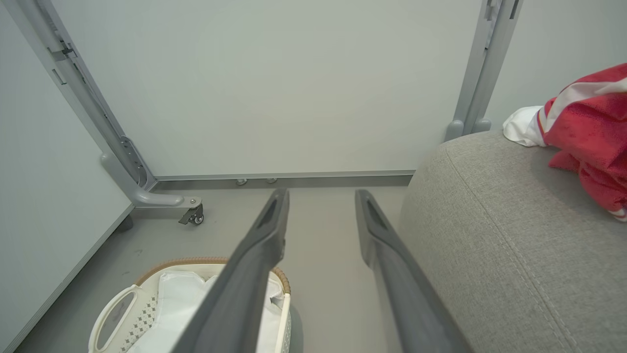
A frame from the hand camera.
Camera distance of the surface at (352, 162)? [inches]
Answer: Around 29.0 in.
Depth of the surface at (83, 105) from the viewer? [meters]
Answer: Around 0.612 m.
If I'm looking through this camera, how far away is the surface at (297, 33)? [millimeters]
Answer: Around 538 mm.
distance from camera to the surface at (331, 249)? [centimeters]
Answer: Around 62.9 cm.
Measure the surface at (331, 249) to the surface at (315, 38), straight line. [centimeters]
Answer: Around 51.3 cm.
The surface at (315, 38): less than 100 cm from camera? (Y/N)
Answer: Y.
